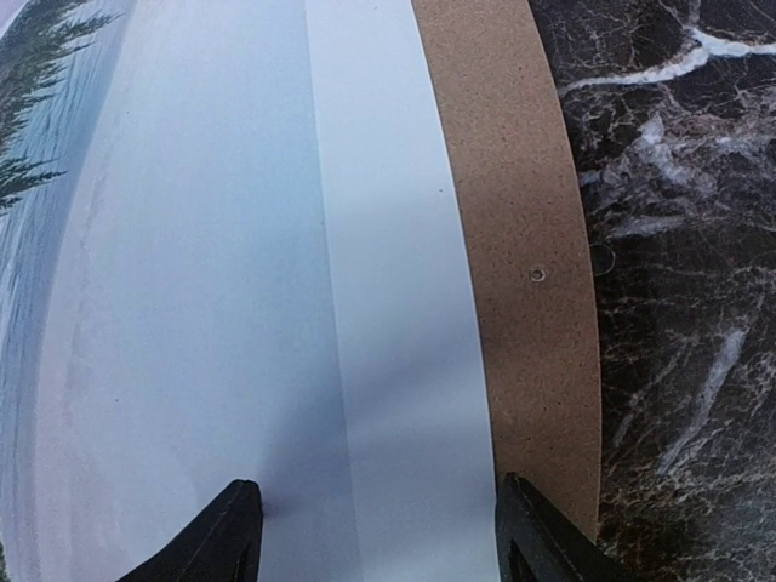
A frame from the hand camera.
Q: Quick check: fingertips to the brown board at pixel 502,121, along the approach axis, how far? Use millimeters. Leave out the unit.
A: 49
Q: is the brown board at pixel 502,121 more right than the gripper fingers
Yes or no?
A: yes
